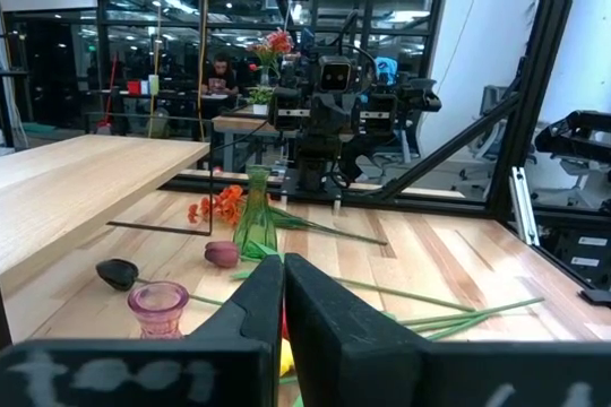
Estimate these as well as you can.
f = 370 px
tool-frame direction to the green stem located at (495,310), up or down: down
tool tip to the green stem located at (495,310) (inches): 17
